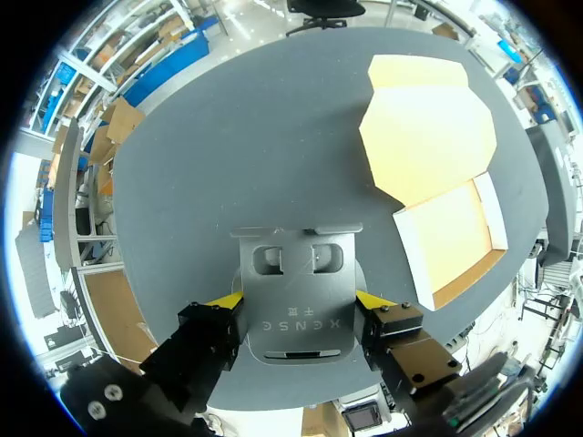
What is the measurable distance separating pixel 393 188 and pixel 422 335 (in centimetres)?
16.8

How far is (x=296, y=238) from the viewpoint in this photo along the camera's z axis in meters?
0.101

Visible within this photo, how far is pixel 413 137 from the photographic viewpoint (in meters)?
0.173

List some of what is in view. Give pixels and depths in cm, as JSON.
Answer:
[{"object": "grey metal phone stand", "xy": [293, 305], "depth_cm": 10.1}]

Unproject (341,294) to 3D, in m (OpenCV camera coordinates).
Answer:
(0.023, 0.039, 0.102)

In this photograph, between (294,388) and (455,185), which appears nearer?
(455,185)

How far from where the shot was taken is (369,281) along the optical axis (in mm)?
241

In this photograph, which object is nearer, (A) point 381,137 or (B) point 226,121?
(A) point 381,137

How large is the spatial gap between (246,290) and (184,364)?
0.059m

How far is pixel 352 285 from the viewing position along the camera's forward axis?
0.102 m

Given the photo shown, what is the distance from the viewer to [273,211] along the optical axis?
257 millimetres

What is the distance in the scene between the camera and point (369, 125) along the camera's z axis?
6.61 inches

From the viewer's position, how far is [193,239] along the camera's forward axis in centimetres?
26.5

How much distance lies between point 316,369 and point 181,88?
61.5cm

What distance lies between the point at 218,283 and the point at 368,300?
0.233 m

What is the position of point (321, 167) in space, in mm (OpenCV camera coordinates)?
(28, -79, 254)

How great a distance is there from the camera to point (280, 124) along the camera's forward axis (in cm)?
26.2

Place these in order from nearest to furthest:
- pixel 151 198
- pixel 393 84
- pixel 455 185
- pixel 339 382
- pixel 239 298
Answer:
pixel 239 298, pixel 393 84, pixel 455 185, pixel 339 382, pixel 151 198
